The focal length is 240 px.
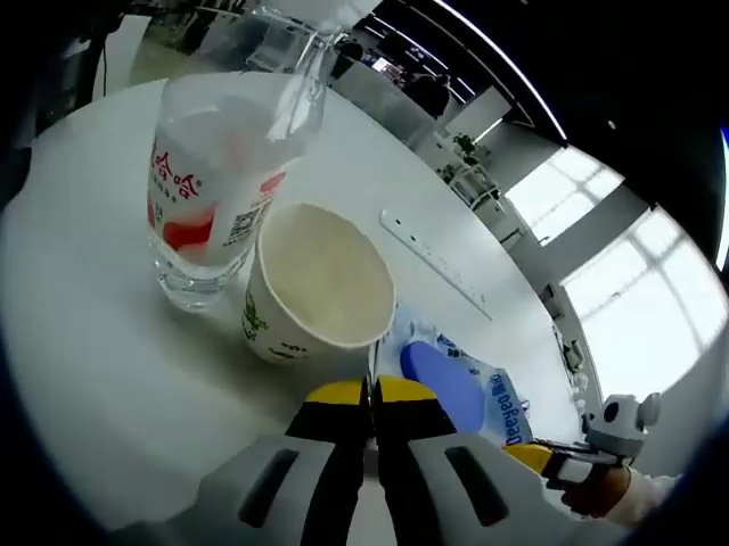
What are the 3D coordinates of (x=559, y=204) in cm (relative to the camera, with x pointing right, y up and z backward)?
(277.5, 98.2, -265.0)

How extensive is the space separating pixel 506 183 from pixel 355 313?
4.861 metres

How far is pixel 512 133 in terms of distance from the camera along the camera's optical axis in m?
4.425

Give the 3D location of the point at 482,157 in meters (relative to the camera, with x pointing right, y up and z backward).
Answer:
(2.674, 2.736, -4.919)

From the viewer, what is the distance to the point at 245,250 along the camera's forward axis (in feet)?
0.321

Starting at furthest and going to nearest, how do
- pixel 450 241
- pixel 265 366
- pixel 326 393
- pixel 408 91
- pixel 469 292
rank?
pixel 408 91, pixel 450 241, pixel 469 292, pixel 265 366, pixel 326 393

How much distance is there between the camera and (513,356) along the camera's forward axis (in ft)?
1.322

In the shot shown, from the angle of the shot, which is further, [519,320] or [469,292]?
[519,320]

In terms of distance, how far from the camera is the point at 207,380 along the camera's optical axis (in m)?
0.103

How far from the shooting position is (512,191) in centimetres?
368.6

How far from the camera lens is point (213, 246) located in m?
0.075

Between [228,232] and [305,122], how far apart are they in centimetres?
4.7

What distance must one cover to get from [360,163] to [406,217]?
13.2cm

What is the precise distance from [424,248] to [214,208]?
0.340m

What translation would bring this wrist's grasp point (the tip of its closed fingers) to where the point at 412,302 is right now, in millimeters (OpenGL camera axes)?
(50, 14, -150)

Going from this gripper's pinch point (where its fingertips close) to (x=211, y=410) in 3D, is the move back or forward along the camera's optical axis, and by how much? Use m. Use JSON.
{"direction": "back", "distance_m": 0.030}

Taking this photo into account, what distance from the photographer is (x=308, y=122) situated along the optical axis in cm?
6.8

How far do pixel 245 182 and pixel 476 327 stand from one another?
1.226 feet

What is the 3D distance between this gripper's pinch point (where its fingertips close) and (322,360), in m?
0.051

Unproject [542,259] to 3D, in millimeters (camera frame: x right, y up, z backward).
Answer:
(1111, 70, -1278)

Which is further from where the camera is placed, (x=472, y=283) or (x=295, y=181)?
(x=472, y=283)

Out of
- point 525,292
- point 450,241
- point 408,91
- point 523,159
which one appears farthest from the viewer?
point 523,159

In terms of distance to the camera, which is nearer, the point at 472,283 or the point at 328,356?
the point at 328,356

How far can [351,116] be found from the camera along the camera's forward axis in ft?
1.882

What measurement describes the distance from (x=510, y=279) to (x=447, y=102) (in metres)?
2.149

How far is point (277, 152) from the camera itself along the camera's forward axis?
0.208 ft

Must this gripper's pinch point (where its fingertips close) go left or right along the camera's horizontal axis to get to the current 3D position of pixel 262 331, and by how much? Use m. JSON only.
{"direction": "left", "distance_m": 0.046}
